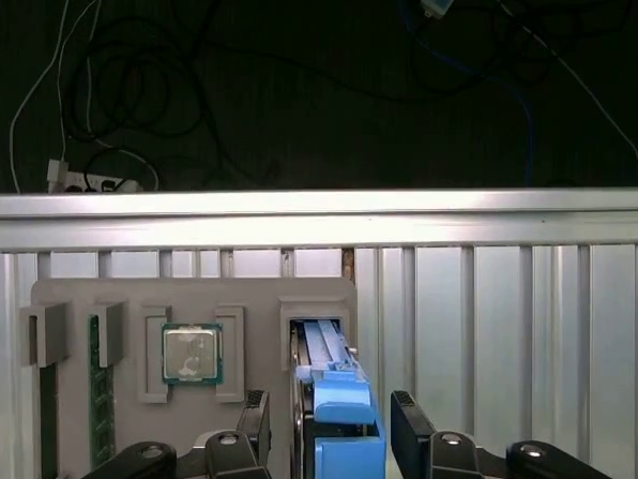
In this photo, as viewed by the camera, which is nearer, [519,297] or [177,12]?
[519,297]

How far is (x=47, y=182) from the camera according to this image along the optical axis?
108.8cm

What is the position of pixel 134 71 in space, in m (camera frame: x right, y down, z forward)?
(-0.486, -0.442, 1.099)

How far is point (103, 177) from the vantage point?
1079 mm

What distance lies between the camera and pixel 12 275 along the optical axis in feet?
0.89

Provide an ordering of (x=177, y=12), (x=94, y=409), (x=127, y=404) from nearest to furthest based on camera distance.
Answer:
(x=94, y=409), (x=127, y=404), (x=177, y=12)

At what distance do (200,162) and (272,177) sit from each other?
0.19m

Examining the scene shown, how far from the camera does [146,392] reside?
0.26 meters

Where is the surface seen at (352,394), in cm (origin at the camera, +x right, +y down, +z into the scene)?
(1.0, 4.7, 12.7)

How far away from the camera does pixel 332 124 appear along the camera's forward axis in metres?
1.12

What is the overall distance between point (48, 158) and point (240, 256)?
3.516ft

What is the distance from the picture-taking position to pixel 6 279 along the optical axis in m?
0.27

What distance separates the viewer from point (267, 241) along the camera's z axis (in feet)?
0.91

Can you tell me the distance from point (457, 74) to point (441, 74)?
44mm

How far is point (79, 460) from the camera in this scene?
10.35 inches

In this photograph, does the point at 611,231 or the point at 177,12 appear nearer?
the point at 611,231

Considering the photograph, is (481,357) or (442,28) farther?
(442,28)

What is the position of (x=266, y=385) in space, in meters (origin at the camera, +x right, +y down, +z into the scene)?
(-0.034, 0.093, 0.269)

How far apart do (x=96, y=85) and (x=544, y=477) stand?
4.177 feet

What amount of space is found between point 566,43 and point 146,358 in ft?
4.37

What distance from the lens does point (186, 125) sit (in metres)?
1.10

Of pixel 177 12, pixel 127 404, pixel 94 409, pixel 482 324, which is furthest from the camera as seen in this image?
pixel 177 12

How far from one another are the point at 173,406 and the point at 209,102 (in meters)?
0.98
